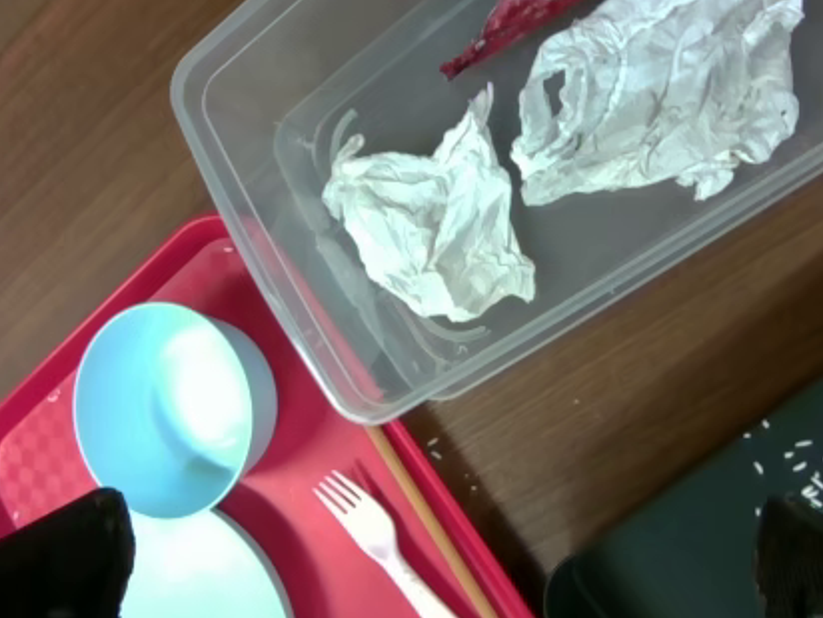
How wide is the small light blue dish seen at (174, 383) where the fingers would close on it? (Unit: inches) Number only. 4.5
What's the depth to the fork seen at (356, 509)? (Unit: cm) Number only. 35.9
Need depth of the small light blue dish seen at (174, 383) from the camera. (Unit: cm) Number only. 39.9
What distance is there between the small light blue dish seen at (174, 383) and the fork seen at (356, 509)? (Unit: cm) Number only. 14.0
